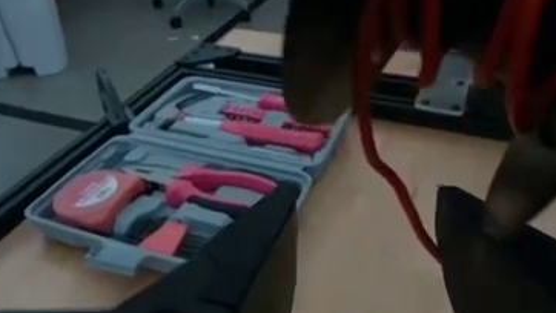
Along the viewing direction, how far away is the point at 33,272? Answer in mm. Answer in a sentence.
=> Looking through the camera, the point at 33,272 is about 391 mm away.
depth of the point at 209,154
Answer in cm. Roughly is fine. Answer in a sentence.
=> From the viewpoint of this photo, the point at 209,154 is 46 cm away.
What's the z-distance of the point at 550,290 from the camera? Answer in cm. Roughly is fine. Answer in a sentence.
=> The depth of the point at 550,290 is 6 cm.
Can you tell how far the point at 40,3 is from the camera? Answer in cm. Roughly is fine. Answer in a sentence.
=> The distance from the camera to the point at 40,3 is 227 cm.
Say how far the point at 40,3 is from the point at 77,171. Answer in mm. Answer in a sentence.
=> The direct distance between the point at 40,3 and the point at 77,171 works out to 2134 mm.
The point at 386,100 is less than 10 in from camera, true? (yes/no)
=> no
